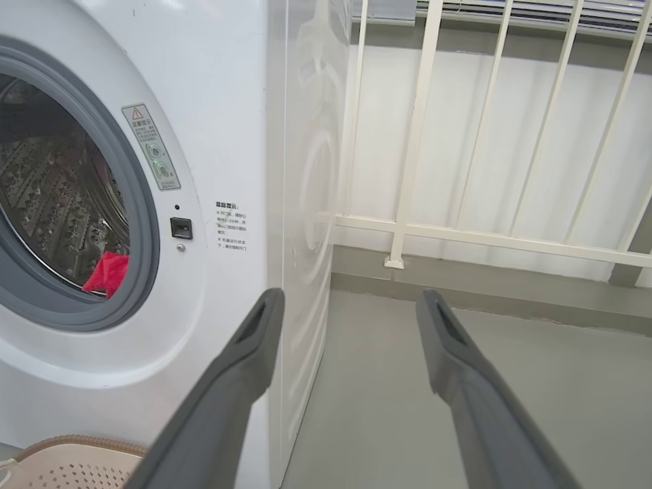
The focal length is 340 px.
The z-distance from the camera to the point at [402, 416] is 692 mm.
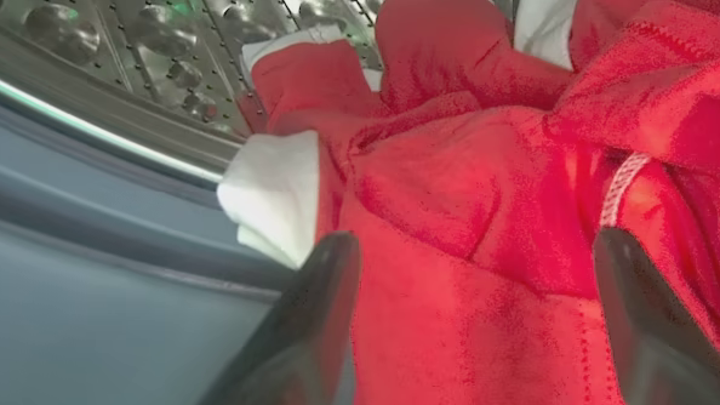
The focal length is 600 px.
The z-distance from the camera to the point at [20, 201] is 176 mm.
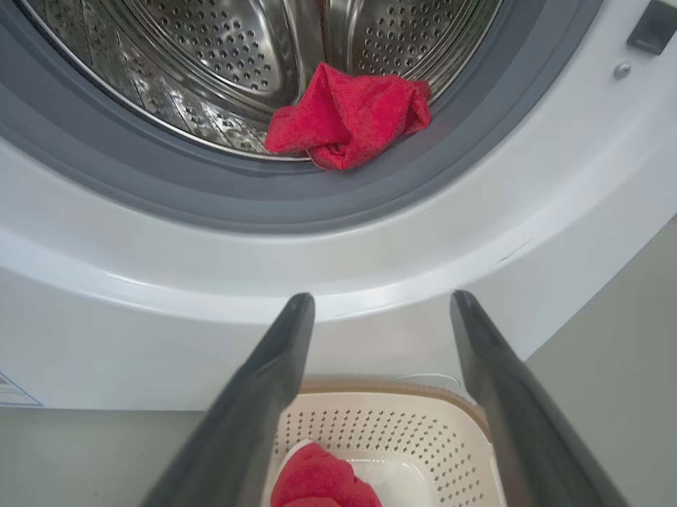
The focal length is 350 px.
The z-distance from the camera to the point at [66, 167] is 202 mm.
